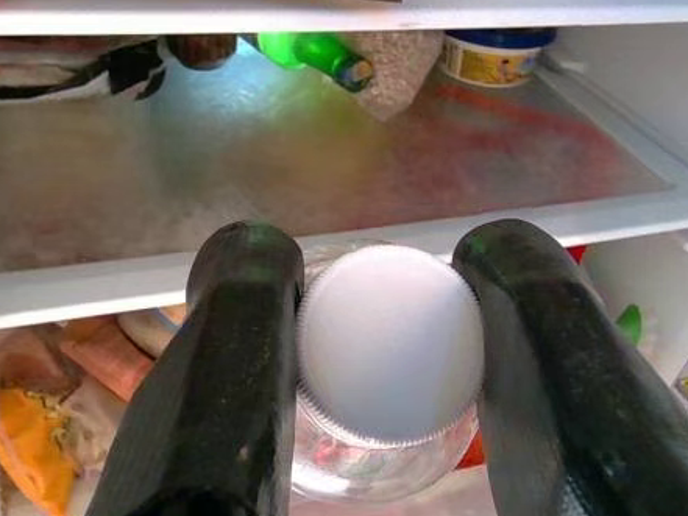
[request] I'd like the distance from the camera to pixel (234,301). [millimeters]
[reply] about 81 mm
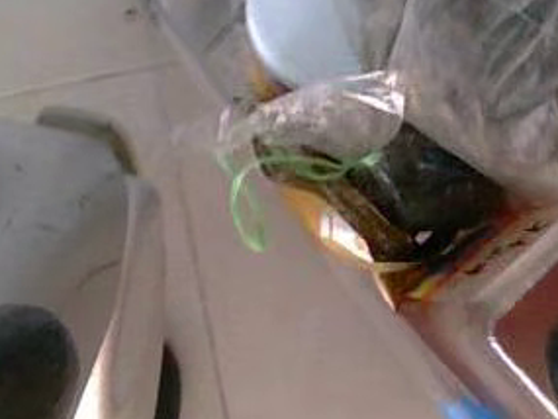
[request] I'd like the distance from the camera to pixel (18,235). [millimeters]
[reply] about 169 mm
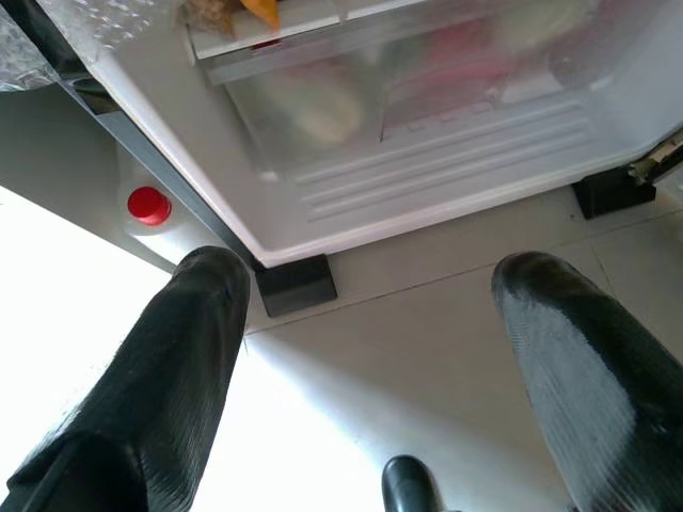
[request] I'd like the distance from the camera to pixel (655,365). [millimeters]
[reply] about 60 mm
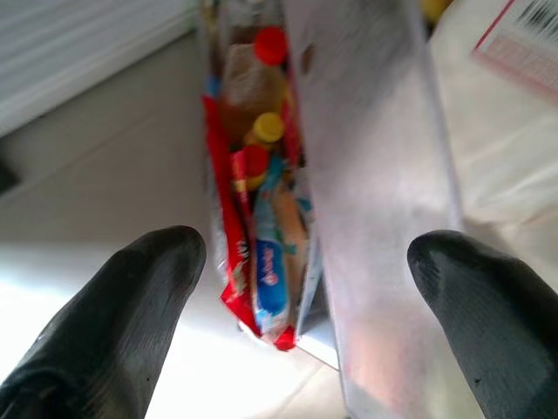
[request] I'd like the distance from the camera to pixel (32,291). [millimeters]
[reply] about 554 mm
